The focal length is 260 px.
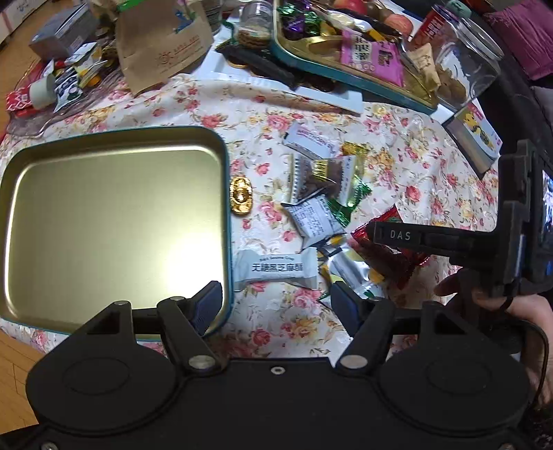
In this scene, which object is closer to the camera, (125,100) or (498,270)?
(498,270)

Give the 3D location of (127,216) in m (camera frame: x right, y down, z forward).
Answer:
(-0.153, -0.009, 0.229)

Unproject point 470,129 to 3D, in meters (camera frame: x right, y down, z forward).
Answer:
(0.339, -0.170, 0.341)

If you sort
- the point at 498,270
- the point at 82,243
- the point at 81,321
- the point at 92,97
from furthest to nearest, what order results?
the point at 92,97 > the point at 82,243 > the point at 81,321 > the point at 498,270

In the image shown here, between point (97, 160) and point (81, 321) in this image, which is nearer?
point (81, 321)

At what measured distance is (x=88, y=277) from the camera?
20.4cm

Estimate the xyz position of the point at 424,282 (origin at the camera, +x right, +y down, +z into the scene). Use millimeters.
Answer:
(175, 69, 271)

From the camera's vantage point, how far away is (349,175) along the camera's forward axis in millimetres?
258

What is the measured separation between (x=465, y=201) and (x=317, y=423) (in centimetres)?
41.4

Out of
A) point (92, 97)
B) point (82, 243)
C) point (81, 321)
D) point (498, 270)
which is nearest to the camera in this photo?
point (498, 270)

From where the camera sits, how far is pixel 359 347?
0.066 m

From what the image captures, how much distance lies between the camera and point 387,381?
0.162 feet

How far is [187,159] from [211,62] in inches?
6.08

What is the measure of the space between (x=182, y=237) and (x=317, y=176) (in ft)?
0.471

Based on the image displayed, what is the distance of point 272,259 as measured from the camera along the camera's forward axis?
22.9cm

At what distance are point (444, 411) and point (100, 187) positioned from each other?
31.2cm

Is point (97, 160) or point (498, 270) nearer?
point (498, 270)

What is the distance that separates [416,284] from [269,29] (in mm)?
393

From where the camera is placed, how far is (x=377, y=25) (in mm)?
319

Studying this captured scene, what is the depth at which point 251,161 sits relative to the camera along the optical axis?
0.902 feet

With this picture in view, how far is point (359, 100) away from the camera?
31.8cm

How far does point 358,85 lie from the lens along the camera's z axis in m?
0.309

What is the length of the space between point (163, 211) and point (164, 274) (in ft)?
0.205
